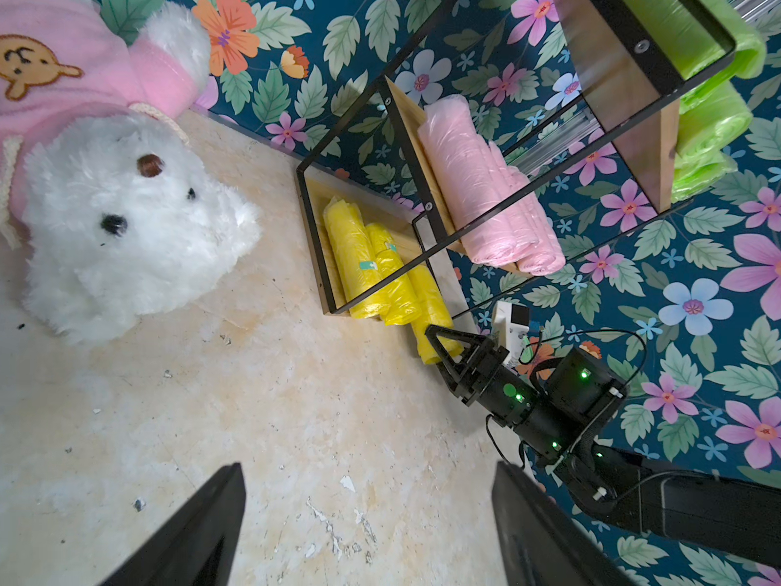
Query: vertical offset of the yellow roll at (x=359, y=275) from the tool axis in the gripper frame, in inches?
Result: The TCP, moving up or down in the end effector's frame to center on the yellow roll at (x=359, y=275), needs to go 2.8 in down.
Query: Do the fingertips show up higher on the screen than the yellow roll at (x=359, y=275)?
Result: No.
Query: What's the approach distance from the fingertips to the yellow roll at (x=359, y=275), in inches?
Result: Approximately 12.0 in.
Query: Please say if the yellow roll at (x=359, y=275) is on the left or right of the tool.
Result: From what I can see, left.
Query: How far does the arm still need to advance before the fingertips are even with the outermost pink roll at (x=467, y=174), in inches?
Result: About 10.3 in, forward only.
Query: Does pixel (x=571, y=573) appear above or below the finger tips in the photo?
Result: In the photo, pixel (x=571, y=573) is below the finger tips.
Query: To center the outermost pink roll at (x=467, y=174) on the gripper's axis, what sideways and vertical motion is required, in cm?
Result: The gripper should go 8.7 cm to the right and 4.4 cm up.
